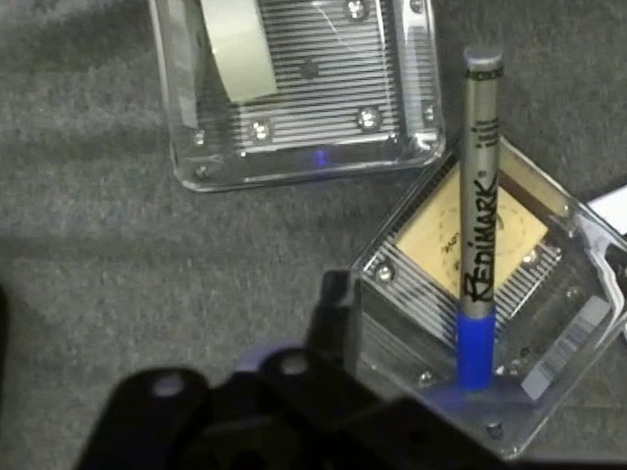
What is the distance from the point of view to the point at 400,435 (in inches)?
3.59

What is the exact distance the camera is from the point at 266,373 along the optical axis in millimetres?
116

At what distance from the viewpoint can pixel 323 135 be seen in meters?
0.341

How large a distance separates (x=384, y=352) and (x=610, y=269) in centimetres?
11.7

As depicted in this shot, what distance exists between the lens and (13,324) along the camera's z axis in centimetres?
36.1

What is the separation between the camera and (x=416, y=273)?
337 millimetres

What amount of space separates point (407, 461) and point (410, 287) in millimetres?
255

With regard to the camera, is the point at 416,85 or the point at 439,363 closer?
the point at 416,85

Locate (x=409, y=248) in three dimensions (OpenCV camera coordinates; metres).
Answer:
(0.046, 0.006, 0.332)

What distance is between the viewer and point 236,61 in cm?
29.2

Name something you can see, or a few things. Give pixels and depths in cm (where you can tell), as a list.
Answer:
- marker (479, 210): 27.2 cm
- clear box (410, 315)

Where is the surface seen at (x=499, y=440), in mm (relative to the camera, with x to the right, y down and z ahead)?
(91, 101, 337)

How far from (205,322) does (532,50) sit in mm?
207

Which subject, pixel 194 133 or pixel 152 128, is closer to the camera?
pixel 194 133

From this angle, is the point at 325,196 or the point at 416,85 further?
the point at 325,196

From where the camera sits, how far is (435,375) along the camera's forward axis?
1.127ft

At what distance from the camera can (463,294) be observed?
30.4 cm

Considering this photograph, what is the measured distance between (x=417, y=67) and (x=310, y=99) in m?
0.063
